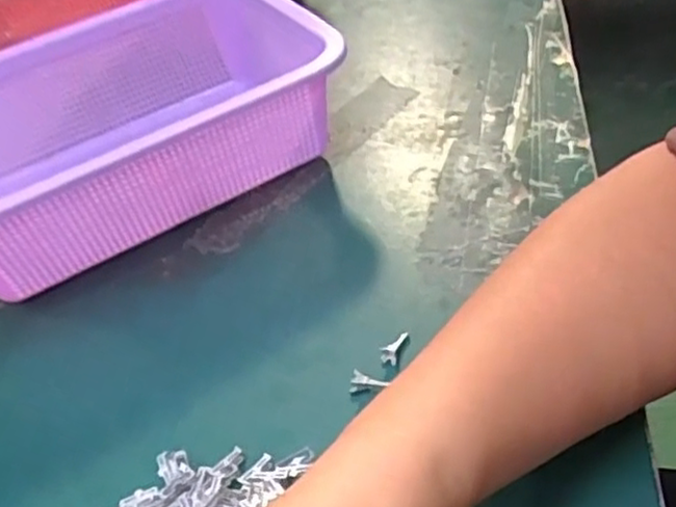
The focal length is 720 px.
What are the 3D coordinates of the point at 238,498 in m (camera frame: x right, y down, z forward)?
(-0.039, 0.100, 0.294)

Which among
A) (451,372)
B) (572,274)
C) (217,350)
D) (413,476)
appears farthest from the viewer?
(217,350)

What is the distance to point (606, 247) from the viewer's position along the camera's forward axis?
0.269 m

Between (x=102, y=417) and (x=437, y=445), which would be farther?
(x=102, y=417)

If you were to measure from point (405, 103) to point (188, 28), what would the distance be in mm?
159

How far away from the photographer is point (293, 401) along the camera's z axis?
343 millimetres

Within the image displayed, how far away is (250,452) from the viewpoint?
1.059 ft

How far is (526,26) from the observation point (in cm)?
57.8

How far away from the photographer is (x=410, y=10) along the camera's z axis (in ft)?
2.092

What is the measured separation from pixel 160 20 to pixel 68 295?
8.22 inches

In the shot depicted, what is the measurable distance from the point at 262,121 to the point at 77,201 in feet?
0.351

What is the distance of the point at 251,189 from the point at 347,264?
9.8cm

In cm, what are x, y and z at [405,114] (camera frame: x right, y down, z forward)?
(4.8, -9.4, 51.2)

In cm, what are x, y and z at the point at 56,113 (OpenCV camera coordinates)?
(-18.6, -9.1, 54.8)

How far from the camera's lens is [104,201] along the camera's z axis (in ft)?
1.373

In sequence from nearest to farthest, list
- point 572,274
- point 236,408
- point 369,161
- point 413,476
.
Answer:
point 413,476
point 572,274
point 236,408
point 369,161

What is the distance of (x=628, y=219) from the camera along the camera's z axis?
10.88 inches

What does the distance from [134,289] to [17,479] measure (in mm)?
123

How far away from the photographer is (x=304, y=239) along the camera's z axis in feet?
1.426

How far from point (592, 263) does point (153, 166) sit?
252 mm

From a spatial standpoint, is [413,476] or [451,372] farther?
[451,372]

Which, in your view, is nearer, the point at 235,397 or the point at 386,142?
the point at 235,397

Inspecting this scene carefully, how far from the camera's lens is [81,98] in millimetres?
550
